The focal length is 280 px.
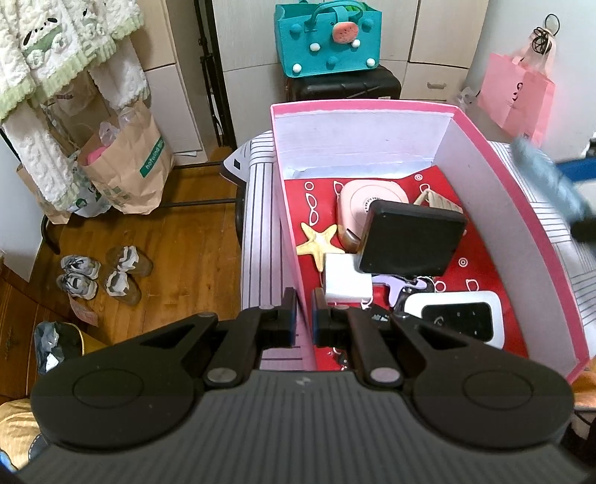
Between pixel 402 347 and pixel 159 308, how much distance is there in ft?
3.33

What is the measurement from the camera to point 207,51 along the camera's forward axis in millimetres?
924

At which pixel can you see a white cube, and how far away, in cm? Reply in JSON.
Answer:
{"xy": [346, 279], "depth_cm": 23.1}

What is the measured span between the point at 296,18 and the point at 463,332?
738mm

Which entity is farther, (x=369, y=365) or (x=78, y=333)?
(x=78, y=333)

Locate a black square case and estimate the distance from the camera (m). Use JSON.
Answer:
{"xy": [409, 240], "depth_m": 0.211}

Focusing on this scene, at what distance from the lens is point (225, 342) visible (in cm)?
7.3

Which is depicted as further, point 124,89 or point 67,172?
point 124,89

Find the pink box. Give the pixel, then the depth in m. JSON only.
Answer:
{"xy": [521, 208], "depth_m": 0.186}

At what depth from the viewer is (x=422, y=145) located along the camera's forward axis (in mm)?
294

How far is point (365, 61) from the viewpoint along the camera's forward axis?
2.339 feet

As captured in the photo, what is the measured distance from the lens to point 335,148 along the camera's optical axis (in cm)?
28.4

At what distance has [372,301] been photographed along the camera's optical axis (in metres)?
0.24

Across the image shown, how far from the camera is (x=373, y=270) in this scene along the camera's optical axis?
0.747ft

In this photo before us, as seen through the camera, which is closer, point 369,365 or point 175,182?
point 369,365

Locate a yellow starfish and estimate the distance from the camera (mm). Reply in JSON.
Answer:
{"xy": [316, 242], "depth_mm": 260}

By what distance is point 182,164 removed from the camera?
3.996ft

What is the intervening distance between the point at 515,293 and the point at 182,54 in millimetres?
1161

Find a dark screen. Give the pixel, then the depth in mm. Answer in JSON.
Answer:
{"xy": [454, 316], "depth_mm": 202}

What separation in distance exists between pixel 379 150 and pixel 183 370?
0.960 feet

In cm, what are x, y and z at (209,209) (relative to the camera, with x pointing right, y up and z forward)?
(-38.4, 8.9, 111.5)

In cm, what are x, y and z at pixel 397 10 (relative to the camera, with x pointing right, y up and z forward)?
(33.5, 76.9, 70.0)
